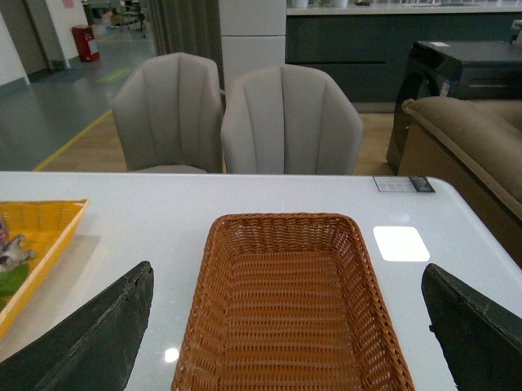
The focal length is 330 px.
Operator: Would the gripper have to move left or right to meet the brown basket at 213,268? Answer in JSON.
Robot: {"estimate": "left"}
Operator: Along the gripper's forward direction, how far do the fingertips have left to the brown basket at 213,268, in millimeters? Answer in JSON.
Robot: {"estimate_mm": 282}
